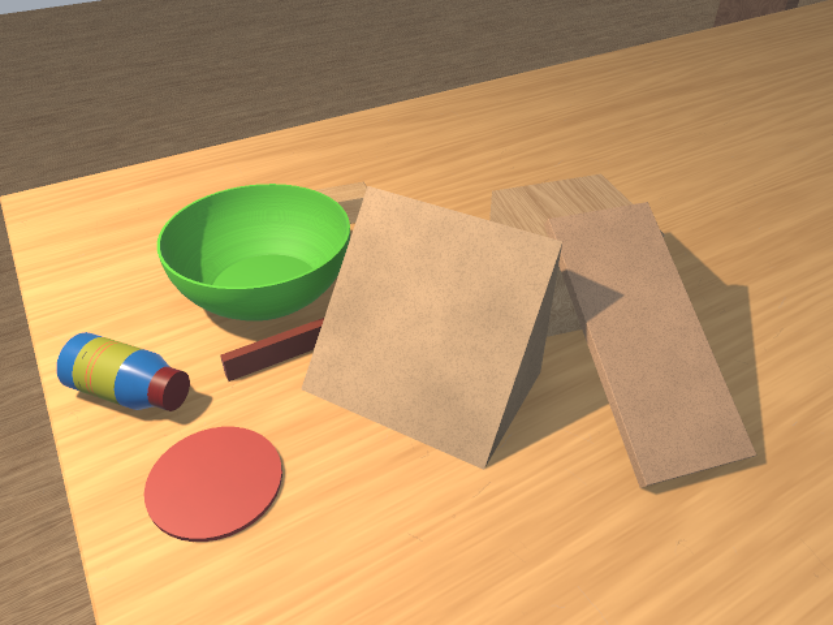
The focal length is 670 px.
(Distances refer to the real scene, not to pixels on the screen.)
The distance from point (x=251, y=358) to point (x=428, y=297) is 14.9 cm.
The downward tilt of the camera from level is 40°.
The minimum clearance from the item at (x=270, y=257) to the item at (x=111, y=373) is 5.2 cm.
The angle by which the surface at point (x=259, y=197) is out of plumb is 8°.
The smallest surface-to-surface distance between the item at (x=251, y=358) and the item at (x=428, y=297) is 0.9 cm.
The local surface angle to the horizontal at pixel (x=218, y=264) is 41°.
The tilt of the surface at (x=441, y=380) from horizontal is 49°.
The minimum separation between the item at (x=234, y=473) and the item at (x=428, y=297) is 5.2 cm.
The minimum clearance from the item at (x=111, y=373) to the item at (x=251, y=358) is 2.7 cm.
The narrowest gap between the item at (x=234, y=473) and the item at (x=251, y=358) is 4.9 cm.
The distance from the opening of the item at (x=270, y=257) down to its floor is 5.8 cm.
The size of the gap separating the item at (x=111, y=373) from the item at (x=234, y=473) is 2.4 cm.
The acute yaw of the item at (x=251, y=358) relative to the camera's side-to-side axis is 30°.
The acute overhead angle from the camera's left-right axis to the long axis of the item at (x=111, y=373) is 21°.
